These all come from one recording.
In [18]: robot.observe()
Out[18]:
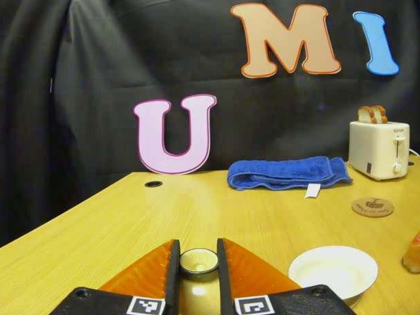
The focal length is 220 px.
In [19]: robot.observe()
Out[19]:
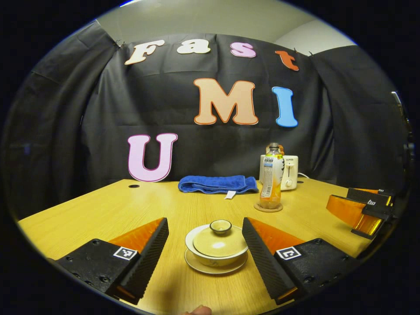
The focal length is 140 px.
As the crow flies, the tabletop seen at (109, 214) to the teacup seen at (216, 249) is 30.6 cm.
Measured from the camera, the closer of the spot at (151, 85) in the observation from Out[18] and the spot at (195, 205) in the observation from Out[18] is the spot at (195, 205) in the observation from Out[18].
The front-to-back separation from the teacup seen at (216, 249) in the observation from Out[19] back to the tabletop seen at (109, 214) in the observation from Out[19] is 14.5 cm.
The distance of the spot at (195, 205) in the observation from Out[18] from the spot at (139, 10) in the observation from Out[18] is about 81.0 cm.
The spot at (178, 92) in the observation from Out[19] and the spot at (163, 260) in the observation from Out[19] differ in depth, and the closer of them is the spot at (163, 260) in the observation from Out[19].
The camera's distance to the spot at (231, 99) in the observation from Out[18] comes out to 67.6 cm.
